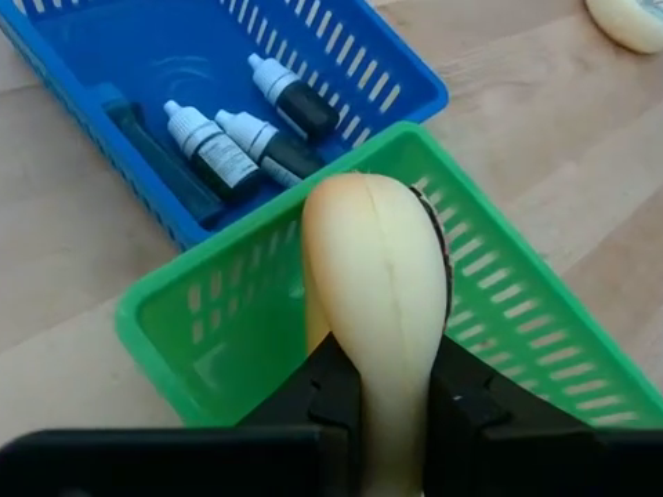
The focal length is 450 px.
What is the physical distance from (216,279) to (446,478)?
0.256ft

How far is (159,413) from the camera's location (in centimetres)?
14.5

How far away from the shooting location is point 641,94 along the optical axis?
32.9cm

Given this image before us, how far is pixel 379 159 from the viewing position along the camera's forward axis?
15.0cm

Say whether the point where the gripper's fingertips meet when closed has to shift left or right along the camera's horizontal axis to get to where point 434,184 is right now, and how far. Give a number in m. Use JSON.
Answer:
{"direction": "right", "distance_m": 0.024}

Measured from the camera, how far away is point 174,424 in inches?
5.71

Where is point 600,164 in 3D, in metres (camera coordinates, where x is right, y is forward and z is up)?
(0.168, 0.277, 0.052)

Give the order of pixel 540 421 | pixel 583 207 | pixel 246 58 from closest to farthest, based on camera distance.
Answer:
pixel 540 421 → pixel 246 58 → pixel 583 207

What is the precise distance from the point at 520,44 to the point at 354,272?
289 mm

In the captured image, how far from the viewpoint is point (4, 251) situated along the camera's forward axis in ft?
0.491

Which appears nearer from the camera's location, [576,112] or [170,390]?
[170,390]

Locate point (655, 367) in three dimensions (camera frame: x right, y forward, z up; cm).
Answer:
(16.5, 22.3, -6.1)

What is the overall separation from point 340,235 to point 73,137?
0.454ft

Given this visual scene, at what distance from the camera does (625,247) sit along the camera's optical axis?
25.3 cm

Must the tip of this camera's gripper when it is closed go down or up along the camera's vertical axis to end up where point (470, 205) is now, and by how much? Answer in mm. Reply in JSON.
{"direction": "up", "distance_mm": 34}

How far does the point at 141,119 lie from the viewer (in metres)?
0.176

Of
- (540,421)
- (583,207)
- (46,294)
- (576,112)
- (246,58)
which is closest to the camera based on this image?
(540,421)

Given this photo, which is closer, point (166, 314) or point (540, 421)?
point (540, 421)

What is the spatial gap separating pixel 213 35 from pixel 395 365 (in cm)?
19.4

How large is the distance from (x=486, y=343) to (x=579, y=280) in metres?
0.103

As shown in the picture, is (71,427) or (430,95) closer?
(71,427)

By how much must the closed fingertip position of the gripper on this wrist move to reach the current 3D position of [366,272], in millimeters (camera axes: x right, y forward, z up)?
(-5, -26, 16)

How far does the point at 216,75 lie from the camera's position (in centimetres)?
20.4

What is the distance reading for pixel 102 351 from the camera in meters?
0.147

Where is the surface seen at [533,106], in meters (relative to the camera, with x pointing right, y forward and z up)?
(0.127, 0.279, 0.089)

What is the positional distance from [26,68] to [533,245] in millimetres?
243

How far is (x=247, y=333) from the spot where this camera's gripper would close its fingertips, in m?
0.069
